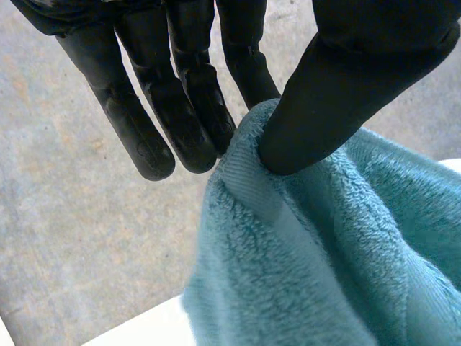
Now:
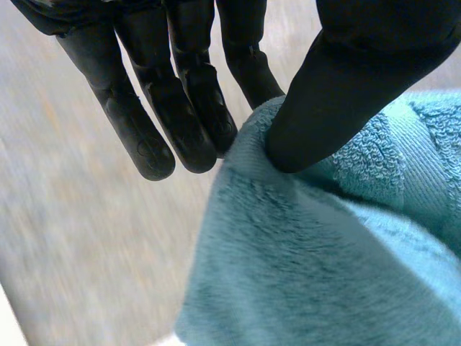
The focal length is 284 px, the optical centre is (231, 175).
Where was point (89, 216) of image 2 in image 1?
[63, 191]
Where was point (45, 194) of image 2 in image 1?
[17, 167]
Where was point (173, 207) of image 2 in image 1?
[149, 183]
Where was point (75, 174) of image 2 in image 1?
[49, 148]
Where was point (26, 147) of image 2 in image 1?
out of view
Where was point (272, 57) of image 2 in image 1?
hidden
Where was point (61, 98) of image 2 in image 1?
[32, 69]
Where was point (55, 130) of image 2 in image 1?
[27, 102]
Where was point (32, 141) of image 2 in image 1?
[2, 113]
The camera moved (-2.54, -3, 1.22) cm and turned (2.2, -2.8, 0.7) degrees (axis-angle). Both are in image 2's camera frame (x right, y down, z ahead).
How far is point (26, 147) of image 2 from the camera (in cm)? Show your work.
Match in image 1: out of view, so can't triangulate
Depth by eye ≈ 62.9 cm
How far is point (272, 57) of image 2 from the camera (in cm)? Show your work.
Match in image 1: hidden, so can't triangulate
Depth by eye ≈ 75.6 cm
